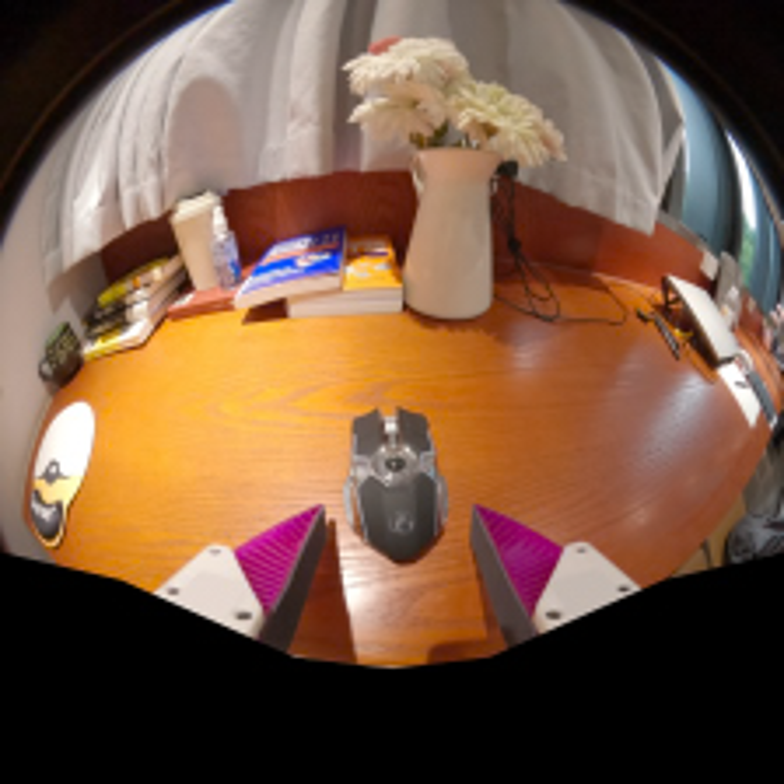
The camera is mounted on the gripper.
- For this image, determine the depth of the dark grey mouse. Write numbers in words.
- one hundred eighty-two millimetres
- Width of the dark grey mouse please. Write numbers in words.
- sixty-two millimetres
